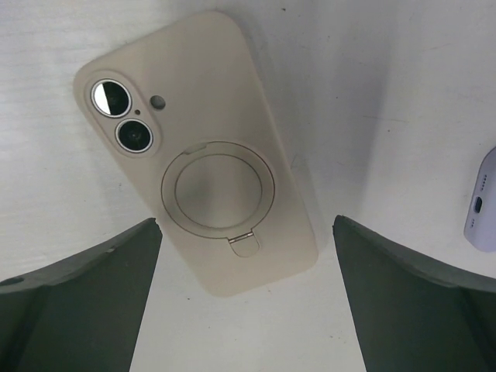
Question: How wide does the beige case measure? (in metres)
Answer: 0.075

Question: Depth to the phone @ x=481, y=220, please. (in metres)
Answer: 0.186

